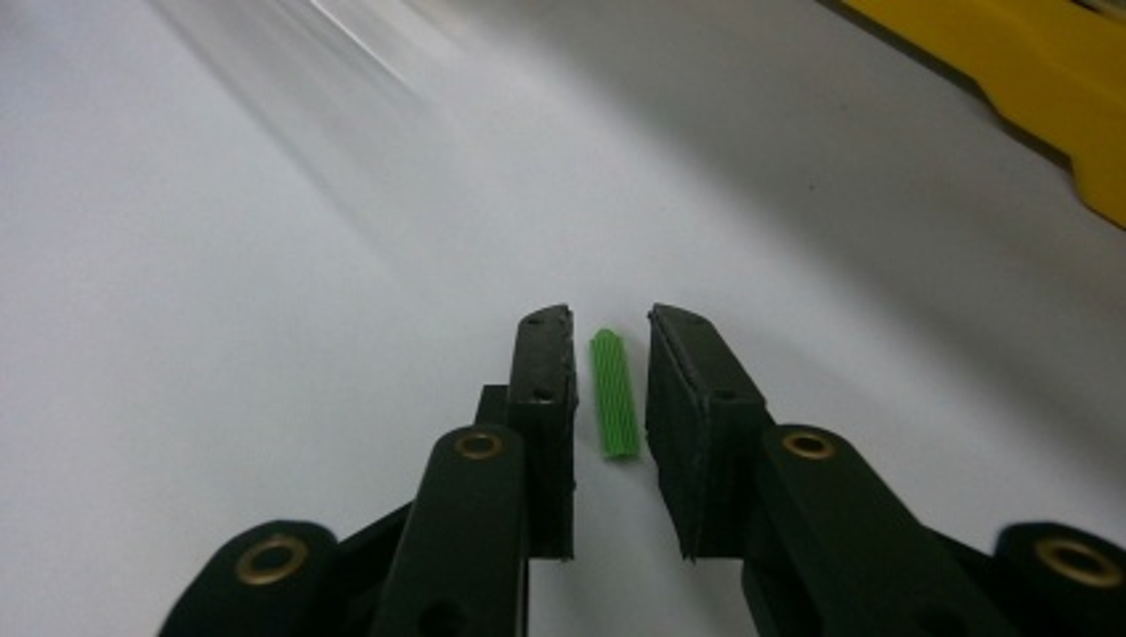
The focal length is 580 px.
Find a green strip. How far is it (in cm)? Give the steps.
Pixel: (606, 351)
Endpoints: (602, 330), (623, 458)
Apparent size = √((623 − 602)² + (458 − 330)²) = 130 px
Real size ≈ 2.6 cm
Distance = focal length × real size / apparent size = 580 × 2.6 / 130 = 11.6 cm
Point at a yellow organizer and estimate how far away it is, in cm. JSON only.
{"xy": [1037, 49], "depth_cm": 10.8}
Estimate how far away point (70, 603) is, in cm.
11.0
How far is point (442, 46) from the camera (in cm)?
15.2
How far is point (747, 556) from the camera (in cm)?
7.3
